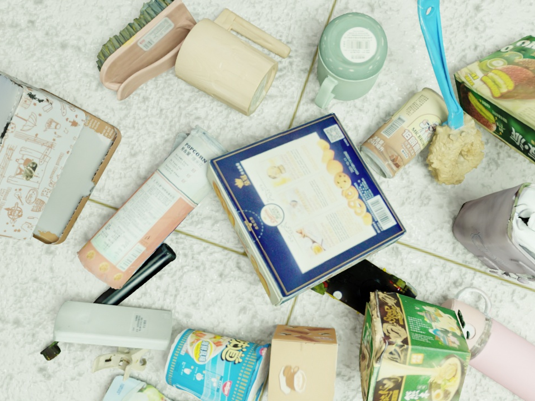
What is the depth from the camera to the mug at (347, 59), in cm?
63.4
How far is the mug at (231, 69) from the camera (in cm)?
65.6
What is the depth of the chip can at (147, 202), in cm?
63.5
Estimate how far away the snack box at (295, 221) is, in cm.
61.4
